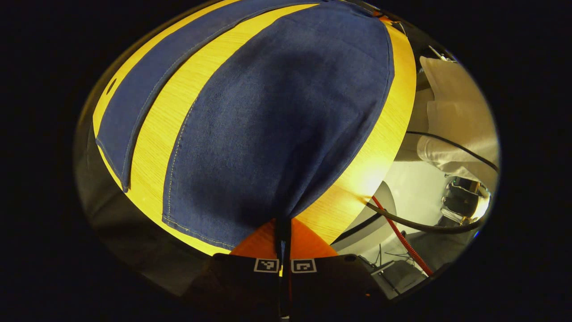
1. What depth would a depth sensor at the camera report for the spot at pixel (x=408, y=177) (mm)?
approx. 643 millimeters
